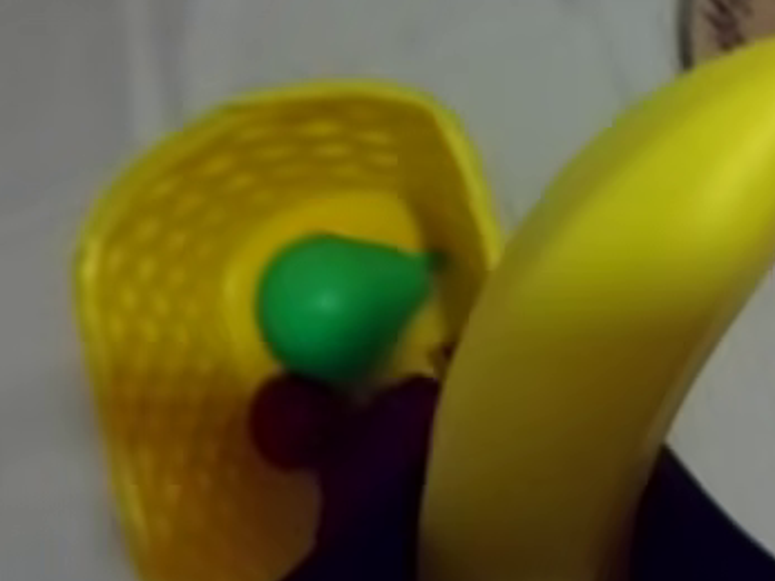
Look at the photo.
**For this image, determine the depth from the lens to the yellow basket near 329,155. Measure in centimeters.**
39.7 cm

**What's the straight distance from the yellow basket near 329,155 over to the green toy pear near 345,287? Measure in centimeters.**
6.2 cm

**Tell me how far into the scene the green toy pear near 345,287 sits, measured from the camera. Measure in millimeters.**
385 mm

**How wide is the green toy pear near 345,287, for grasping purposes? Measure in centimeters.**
6.9 cm

